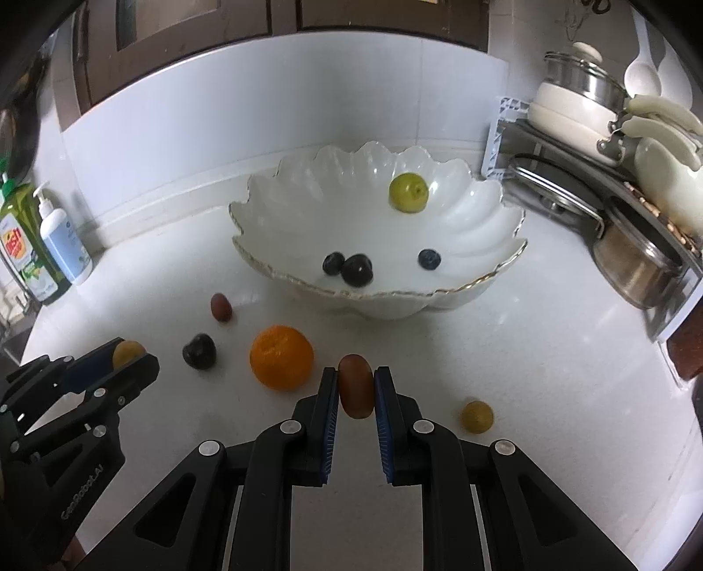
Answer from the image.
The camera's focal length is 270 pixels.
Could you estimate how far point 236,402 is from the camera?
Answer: 6.9 inches
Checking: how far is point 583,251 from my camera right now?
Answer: 11.7 inches
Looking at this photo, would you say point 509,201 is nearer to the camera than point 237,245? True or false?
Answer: false
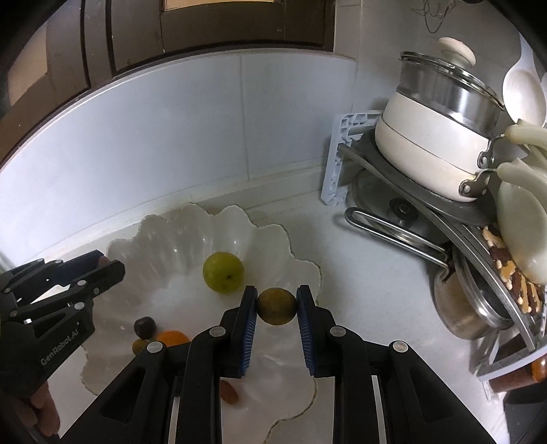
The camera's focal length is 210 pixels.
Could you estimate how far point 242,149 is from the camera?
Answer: 11.4 inches
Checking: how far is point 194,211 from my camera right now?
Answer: 10.0 inches
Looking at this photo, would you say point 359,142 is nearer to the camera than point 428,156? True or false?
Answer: false
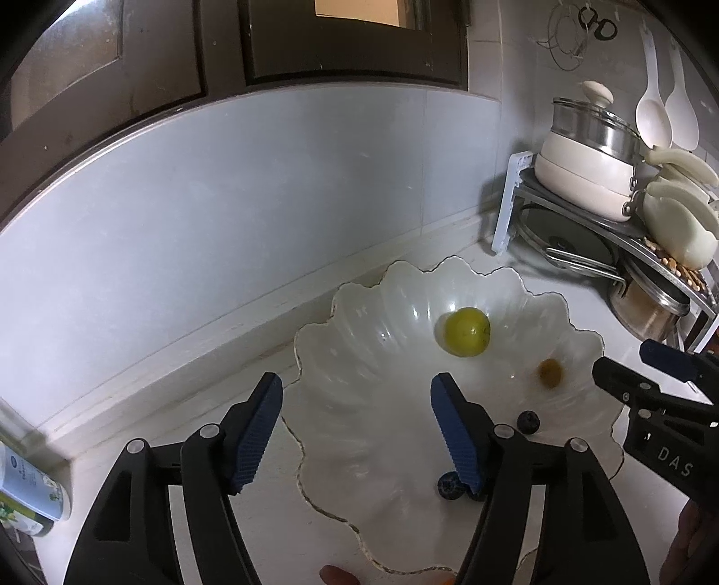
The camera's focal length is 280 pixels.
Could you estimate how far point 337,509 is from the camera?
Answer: 5.0 inches
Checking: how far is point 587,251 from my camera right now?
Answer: 13.7 inches
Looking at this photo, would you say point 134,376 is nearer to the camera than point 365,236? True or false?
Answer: true
